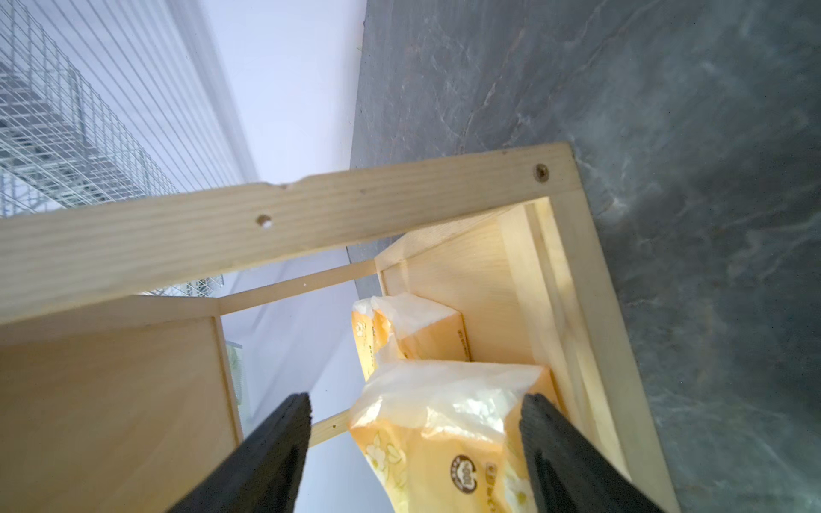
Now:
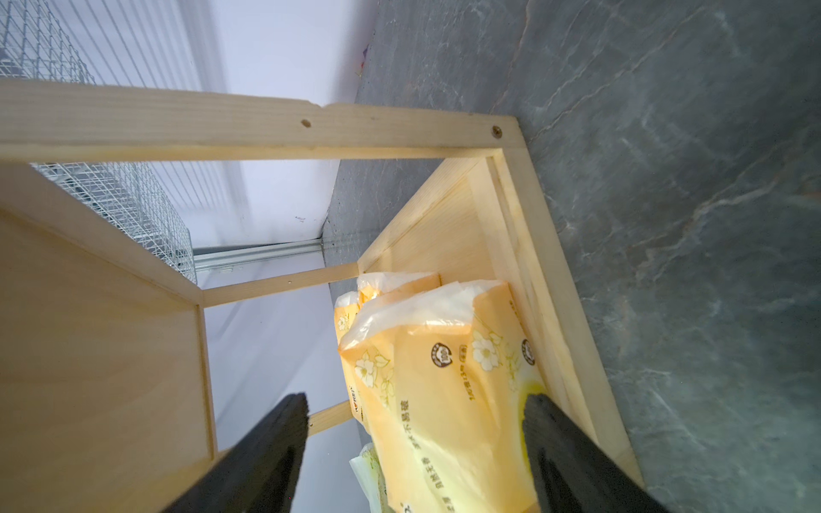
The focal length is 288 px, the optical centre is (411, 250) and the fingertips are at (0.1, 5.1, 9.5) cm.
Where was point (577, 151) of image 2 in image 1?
[628, 95]
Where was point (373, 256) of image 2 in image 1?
[389, 260]
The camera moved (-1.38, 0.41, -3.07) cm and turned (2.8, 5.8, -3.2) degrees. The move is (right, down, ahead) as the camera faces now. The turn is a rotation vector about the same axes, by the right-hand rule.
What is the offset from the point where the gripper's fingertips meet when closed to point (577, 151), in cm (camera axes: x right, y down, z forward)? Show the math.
Match in image 1: (628, 95)
Lens distortion: small
Corrected for the turn = (628, 95) rotated by (-2.8, -5.8, 3.2) degrees = (588, 133)
Disparity in y = 133 − 151 = -18 px
Pixels from centre = 133 − 250 = -117 px
Depth = (focal length × move down − pixels from centre × move ahead) / disparity = (288 × 0.41 − (-117) × (-3.07)) / (-18) = (118.08 − 359.19) / (-18) = -241.11 / (-18) = 13.4 cm
Right of the camera ≈ 7.8 cm
Down from the camera ≈ -4.3 cm
Offset = (right, down, depth) − fingertips = (7.8, -4.3, 13.4) − (0.1, 5.1, 9.5) = (7.7, -9.4, 3.9) cm
Would closing now pinch that exact spot? no
